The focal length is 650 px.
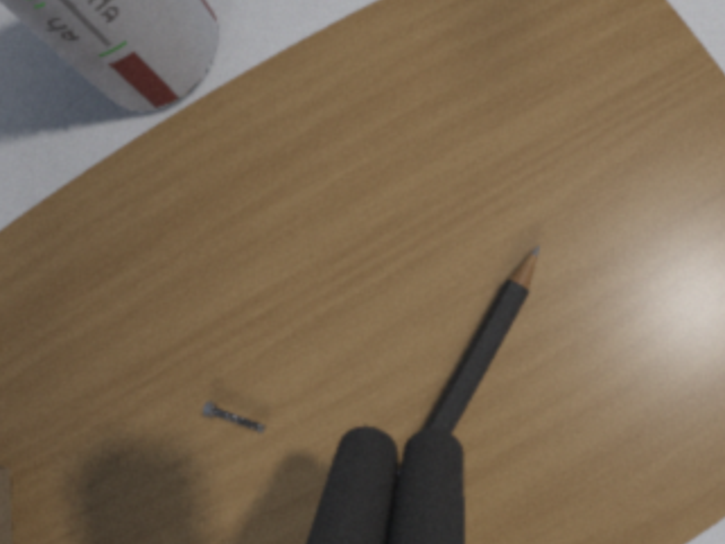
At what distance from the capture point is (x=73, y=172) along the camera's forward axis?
23.9cm

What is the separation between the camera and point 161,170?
0.23 meters

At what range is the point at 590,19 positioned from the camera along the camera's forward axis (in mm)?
209

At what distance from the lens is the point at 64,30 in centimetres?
17.4

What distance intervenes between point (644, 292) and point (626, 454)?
51 millimetres

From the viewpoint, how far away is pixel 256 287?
0.21 m

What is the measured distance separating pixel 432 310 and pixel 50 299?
144mm

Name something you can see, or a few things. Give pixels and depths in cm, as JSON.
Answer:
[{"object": "bolt", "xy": [240, 420], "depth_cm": 20.3}, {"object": "pencil", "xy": [484, 348], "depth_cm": 18.9}]

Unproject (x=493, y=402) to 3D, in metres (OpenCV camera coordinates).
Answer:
(0.039, 0.040, 0.193)

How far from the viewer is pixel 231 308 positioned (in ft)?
0.70

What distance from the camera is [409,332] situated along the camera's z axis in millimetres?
202

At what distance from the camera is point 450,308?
0.20 metres

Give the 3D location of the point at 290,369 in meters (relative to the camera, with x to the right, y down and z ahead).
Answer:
(-0.023, 0.031, 0.207)
